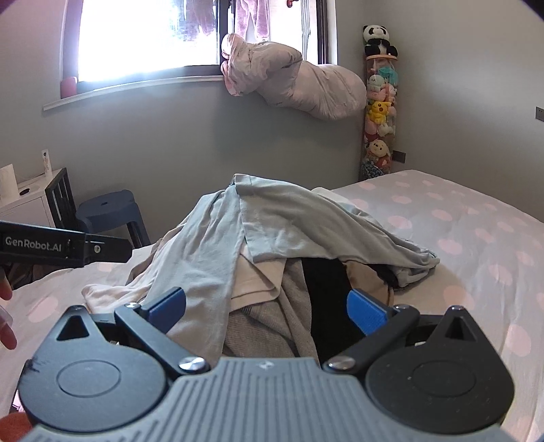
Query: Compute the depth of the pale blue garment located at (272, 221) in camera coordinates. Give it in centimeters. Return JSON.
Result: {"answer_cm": 34.5}
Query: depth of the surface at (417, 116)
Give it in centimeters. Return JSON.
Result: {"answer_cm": 164.3}
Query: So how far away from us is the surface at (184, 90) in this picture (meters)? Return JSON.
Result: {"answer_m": 1.097}
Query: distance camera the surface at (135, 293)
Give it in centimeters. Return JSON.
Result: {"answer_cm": 32.3}
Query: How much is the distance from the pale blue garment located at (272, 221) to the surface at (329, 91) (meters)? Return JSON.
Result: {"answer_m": 1.482}
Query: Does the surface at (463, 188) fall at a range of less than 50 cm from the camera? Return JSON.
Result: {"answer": false}
